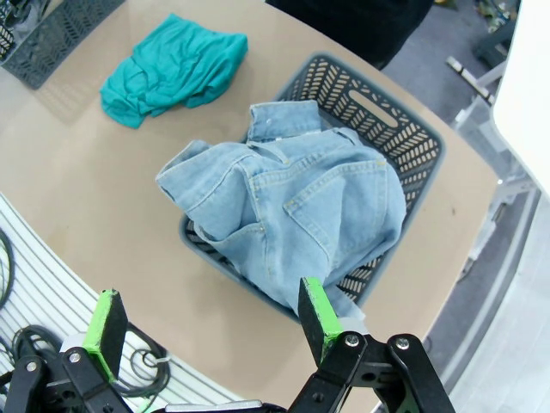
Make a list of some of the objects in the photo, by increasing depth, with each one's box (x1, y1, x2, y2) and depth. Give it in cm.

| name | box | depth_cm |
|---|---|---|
| light blue denim jeans | [156, 101, 406, 319] | 31.0 |
| gray plastic basket | [1, 0, 125, 89] | 39.0 |
| gray plastic basket | [180, 54, 444, 319] | 42.7 |
| teal cloth | [101, 14, 248, 128] | 45.1 |

